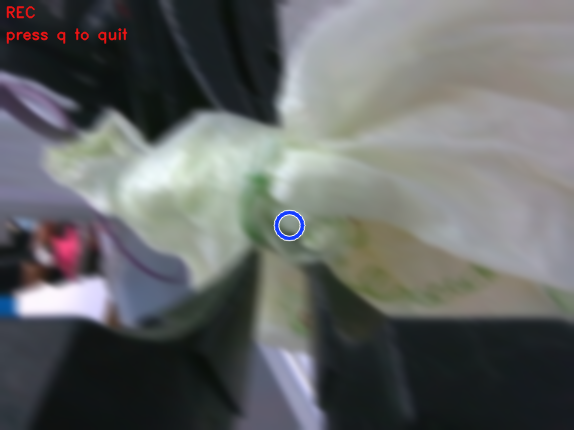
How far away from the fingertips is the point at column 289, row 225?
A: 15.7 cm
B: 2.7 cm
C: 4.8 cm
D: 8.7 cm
B
